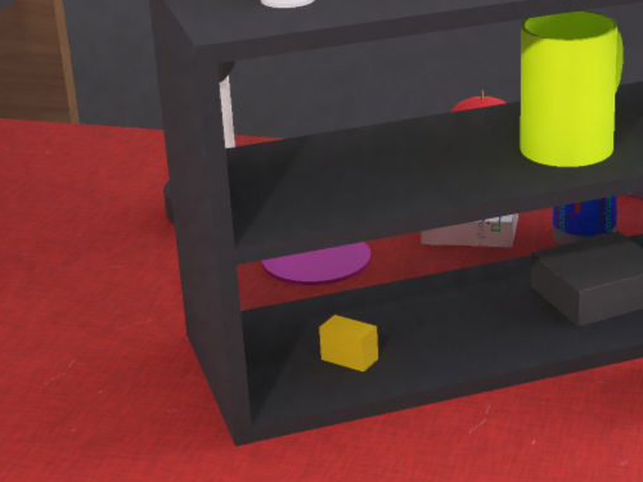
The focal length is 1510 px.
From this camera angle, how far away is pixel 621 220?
1.442 m

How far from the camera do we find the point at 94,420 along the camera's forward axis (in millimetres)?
1182

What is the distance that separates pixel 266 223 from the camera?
1.101 metres

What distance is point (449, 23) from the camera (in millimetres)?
1041

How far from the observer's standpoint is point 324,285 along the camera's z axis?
53.46 inches

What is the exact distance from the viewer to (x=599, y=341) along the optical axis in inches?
47.91

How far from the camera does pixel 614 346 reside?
1.208 meters

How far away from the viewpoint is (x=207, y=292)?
1136mm

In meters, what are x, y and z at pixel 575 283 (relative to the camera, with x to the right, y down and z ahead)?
(0.210, 0.035, 1.236)

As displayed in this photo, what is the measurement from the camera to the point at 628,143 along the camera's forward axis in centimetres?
119.5

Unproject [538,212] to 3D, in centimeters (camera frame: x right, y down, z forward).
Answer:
(21.2, -2.8, 146.7)
